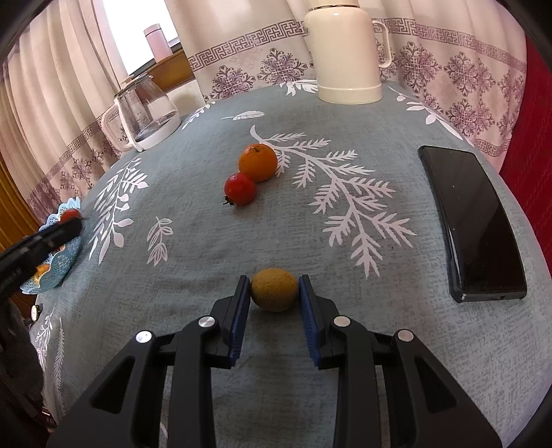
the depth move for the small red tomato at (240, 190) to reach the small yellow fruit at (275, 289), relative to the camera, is closer
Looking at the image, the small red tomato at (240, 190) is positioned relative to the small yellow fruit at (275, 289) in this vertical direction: up.
